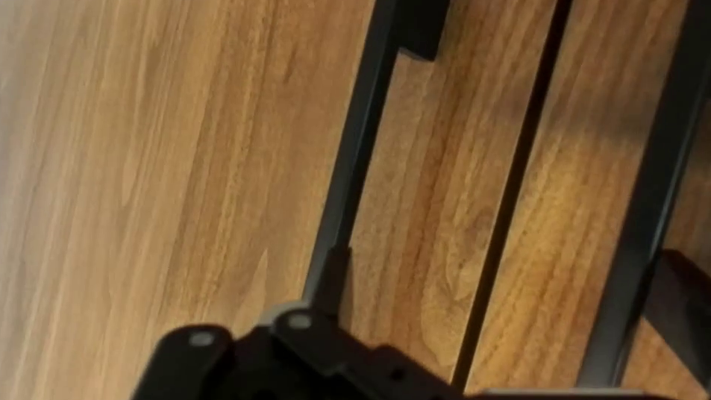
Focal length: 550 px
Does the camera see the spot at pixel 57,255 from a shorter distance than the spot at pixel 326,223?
No
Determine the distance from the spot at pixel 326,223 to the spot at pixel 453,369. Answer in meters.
Approx. 0.073 m
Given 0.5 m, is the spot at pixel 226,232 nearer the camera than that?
Yes
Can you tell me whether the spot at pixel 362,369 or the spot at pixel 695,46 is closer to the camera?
The spot at pixel 362,369
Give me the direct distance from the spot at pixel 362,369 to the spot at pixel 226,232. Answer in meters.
Approx. 0.214 m
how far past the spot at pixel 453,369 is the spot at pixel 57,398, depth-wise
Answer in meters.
Approx. 0.190 m
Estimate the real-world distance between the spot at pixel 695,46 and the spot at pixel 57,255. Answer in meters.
Approx. 0.419 m
